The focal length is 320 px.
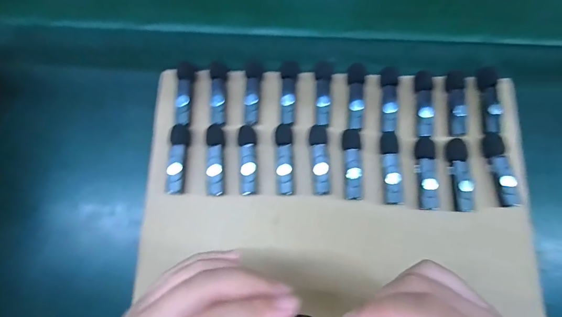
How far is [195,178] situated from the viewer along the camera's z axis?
0.298 m

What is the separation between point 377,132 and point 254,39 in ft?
0.592

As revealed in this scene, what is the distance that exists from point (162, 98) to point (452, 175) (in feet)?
0.926

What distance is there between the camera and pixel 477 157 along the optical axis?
29.0cm

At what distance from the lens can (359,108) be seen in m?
0.298

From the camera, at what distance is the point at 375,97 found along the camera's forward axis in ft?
1.005

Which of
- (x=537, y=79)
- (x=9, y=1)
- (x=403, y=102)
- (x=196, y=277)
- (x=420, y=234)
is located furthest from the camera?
(x=9, y=1)

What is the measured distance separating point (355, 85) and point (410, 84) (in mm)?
51

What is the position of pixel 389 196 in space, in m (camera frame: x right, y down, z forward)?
(0.096, 0.034, 0.282)

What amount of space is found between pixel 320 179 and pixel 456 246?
0.428 ft

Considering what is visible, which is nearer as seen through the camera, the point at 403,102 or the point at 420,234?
the point at 420,234

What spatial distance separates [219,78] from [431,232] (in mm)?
241

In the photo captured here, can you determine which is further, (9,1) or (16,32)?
(9,1)

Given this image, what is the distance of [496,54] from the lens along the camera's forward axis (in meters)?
0.359

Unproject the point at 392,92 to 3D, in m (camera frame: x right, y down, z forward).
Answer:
(0.108, -0.063, 0.306)

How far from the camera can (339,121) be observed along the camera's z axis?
306mm

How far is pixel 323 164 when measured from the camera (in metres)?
0.287

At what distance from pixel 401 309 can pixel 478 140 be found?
0.213m

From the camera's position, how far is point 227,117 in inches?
12.13

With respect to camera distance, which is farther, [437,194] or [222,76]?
[222,76]

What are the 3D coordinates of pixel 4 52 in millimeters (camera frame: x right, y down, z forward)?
(-313, -120, 361)

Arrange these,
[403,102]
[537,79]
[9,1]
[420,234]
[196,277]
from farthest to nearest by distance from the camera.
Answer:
[9,1] → [537,79] → [403,102] → [420,234] → [196,277]

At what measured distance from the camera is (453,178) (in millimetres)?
285
